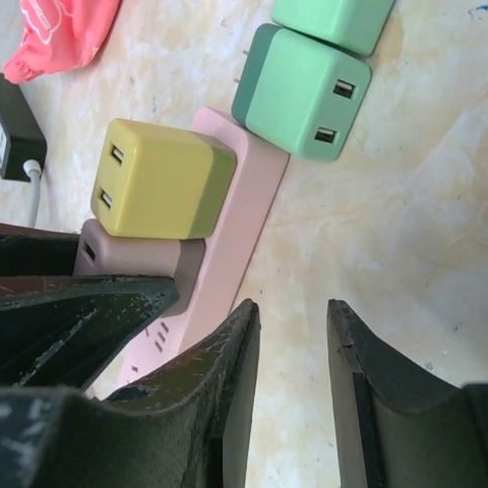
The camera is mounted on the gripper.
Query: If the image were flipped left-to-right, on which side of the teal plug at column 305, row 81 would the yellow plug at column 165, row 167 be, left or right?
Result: Right
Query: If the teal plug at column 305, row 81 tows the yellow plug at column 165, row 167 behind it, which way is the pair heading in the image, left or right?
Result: Right
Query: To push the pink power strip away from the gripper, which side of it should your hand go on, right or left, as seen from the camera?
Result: Right
